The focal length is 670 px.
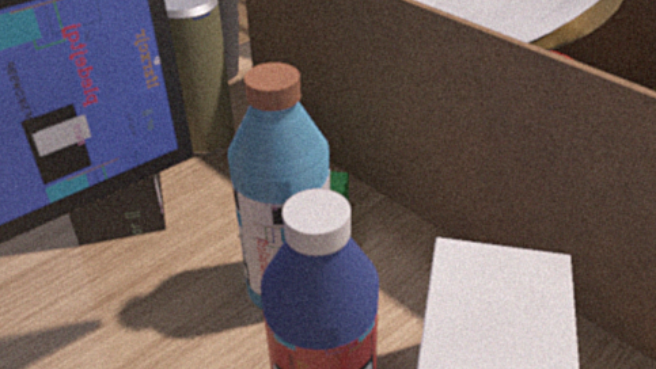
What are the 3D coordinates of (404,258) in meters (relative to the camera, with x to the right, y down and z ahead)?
(0.056, 0.054, 0.487)

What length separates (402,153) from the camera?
1.644 ft

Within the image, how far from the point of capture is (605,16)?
49.6 cm

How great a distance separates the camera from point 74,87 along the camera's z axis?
1.033 feet

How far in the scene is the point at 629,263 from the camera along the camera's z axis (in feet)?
1.29

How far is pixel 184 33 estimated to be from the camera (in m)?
0.52

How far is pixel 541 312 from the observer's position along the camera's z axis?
1.073 feet

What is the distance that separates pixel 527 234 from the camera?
0.44 metres

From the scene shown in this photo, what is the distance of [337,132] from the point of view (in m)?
0.55

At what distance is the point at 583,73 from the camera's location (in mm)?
357
